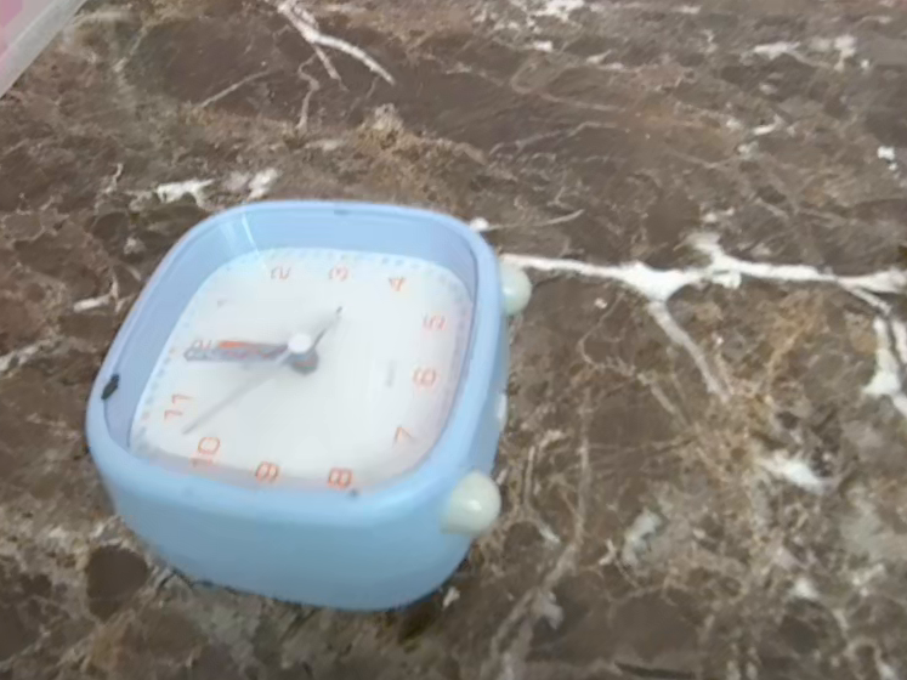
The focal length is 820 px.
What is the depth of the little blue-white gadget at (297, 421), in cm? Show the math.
Real size: about 9.4 cm
Edge pixels: (274, 597), (327, 203)
Apparent size = sqrt((327 - 274)^2 + (597 - 203)^2) = 398 px
Depth = focal length * real size / apparent size = 820 * 9.4 / 398 = 19.4 cm
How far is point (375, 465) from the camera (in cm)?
16.9
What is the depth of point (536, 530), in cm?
20.2
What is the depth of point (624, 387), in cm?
23.0
